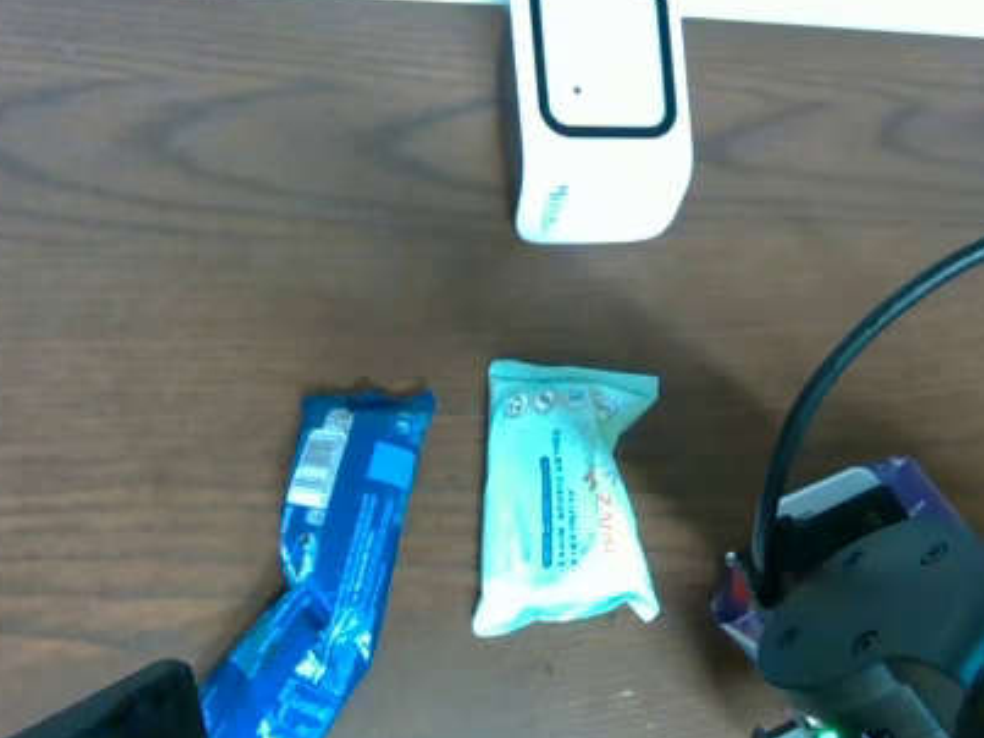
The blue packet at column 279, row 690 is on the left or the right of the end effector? left
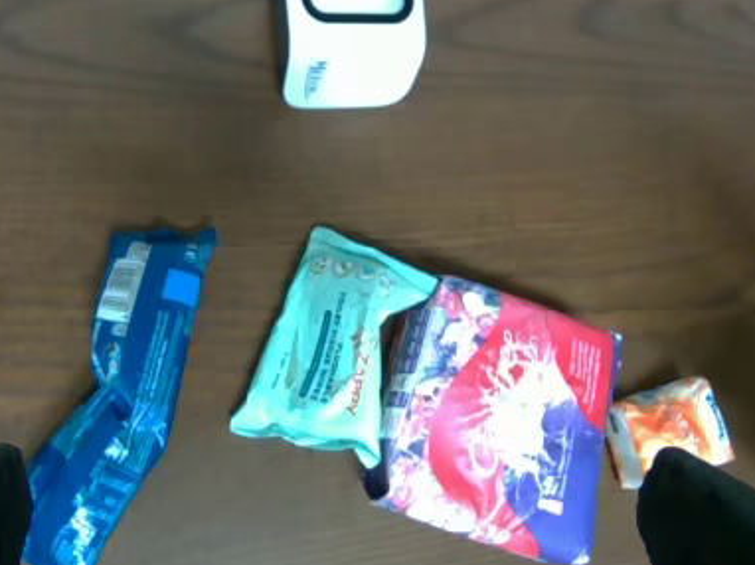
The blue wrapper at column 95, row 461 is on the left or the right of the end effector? left
